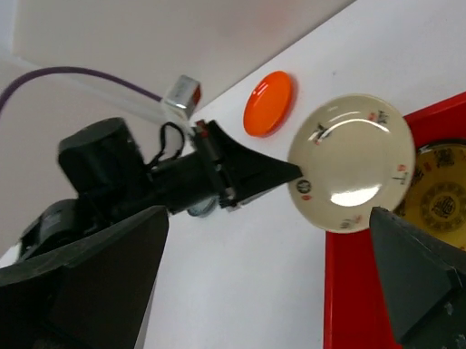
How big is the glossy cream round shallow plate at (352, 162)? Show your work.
Physical size ≈ 14.5 cm
Opposite edges: (351, 95), (351, 232)
Size in pixels = 232 − 95 = 137 px
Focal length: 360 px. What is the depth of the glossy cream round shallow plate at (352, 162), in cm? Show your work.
Distance = focal length × physical size ÷ size in pixels = 360 × 14.5 ÷ 137 = 38.1 cm
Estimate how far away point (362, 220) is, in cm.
34.8
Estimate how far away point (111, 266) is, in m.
0.10
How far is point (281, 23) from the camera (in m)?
0.74
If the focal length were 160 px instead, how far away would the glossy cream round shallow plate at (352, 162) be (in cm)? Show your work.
Distance = focal length × physical size ÷ size in pixels = 160 × 14.5 ÷ 137 = 16.9 cm
